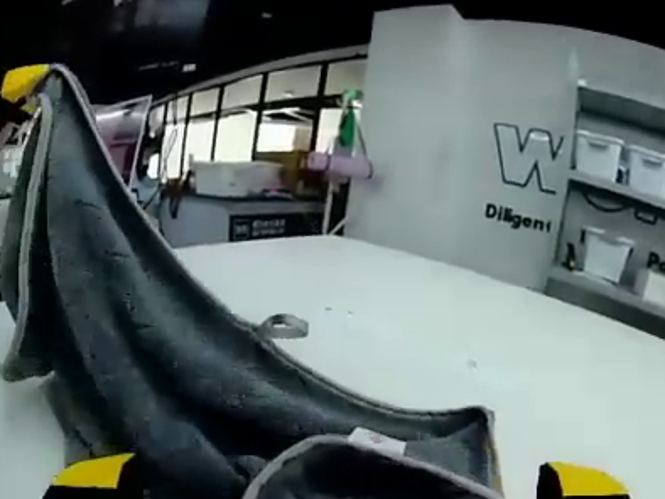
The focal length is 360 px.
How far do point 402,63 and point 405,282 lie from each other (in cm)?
254.8

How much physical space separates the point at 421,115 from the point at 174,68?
7.643ft

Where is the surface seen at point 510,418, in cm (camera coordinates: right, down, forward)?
(18.1, 16.4, 29.8)

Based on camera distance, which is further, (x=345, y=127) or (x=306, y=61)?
(x=306, y=61)

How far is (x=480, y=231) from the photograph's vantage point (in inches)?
99.53

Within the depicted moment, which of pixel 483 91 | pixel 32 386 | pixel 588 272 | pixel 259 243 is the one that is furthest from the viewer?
pixel 483 91

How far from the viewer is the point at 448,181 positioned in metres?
2.617

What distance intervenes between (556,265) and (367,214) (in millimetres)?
1604

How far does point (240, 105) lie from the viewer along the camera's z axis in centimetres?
491.9

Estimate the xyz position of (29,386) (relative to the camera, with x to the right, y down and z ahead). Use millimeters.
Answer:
(-294, 117, 232)

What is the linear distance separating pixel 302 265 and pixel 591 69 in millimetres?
2633

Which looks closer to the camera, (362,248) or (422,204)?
(362,248)

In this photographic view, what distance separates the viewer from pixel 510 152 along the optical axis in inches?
92.36

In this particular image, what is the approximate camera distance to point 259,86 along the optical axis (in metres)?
4.675

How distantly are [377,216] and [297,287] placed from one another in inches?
92.72

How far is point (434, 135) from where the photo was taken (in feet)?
8.610

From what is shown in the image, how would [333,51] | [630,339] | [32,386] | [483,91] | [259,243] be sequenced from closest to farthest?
[32,386]
[630,339]
[259,243]
[483,91]
[333,51]

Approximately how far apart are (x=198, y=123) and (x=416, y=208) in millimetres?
4389

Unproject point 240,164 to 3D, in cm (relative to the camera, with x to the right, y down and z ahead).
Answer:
(-64.6, -62.0, 244.9)

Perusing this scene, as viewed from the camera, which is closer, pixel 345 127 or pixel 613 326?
pixel 613 326

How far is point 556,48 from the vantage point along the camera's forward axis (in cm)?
199.6

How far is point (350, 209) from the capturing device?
305.7 cm

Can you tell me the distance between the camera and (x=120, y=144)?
76.7 cm
